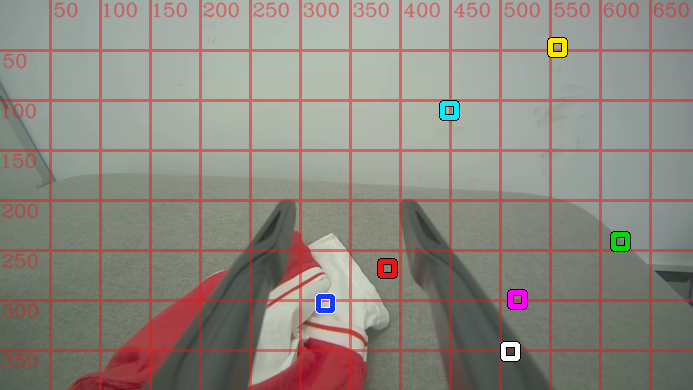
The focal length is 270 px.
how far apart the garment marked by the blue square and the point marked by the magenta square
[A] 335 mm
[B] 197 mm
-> B
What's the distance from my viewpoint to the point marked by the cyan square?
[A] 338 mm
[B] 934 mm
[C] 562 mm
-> C
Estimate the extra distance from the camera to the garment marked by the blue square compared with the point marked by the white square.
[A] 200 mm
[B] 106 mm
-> A
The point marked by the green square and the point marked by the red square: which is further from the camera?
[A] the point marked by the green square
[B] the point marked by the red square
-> A
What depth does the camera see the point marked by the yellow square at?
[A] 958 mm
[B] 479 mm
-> B
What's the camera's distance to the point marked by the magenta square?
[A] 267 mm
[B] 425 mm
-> A
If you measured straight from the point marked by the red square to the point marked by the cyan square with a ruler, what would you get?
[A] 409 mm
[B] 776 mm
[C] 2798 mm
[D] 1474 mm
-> A
